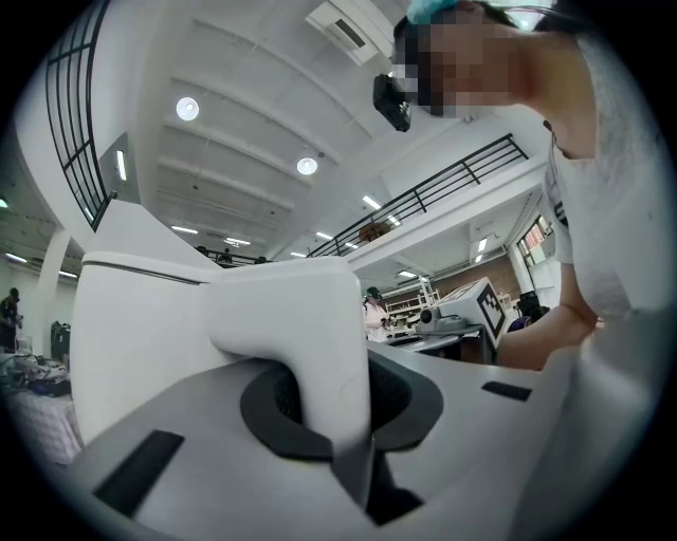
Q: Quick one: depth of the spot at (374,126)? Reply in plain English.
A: Somewhere near 3.32 meters.
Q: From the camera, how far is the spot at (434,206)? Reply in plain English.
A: Approximately 2.99 meters.
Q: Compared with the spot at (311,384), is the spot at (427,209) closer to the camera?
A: No
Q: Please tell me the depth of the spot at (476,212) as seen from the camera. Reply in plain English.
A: The spot at (476,212) sits about 2.34 meters away.
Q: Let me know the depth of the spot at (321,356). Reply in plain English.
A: About 0.07 meters.
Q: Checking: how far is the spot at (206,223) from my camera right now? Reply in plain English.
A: Looks like 5.23 meters.
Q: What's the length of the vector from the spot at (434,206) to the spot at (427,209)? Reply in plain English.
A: About 0.16 meters.
